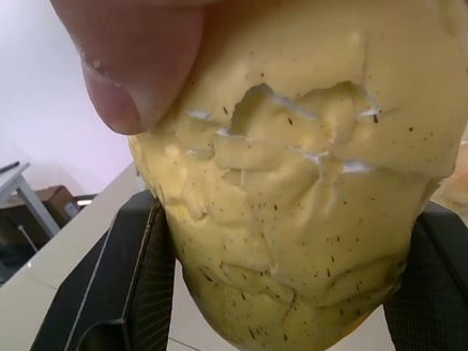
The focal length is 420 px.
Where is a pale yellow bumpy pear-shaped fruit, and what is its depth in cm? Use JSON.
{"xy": [312, 185], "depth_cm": 6.0}
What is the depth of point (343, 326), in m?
0.074
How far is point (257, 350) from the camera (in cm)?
8.0
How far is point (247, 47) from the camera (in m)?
0.060
